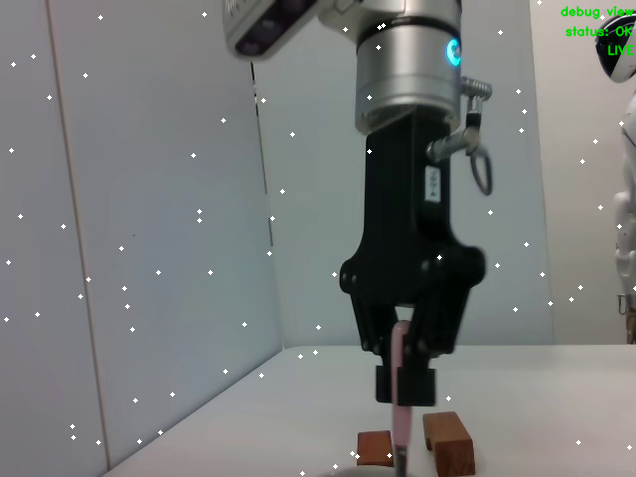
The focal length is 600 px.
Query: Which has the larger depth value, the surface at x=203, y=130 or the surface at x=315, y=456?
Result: the surface at x=203, y=130
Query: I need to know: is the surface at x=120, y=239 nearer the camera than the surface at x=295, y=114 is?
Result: yep
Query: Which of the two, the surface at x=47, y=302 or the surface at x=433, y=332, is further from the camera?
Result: the surface at x=47, y=302
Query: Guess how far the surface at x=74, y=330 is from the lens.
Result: 55.0 centimetres
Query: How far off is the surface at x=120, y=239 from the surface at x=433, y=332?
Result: 40.3 centimetres
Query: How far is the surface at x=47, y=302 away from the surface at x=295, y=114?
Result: 49.9 centimetres
